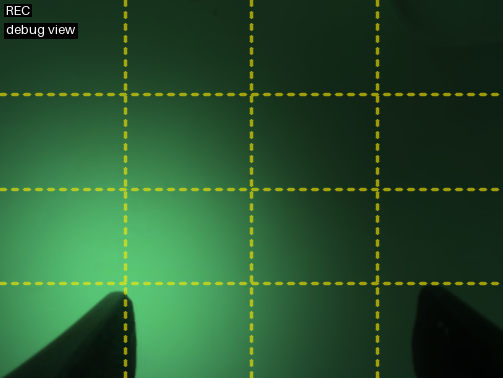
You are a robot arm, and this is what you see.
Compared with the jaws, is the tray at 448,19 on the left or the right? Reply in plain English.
Right, no doubt.
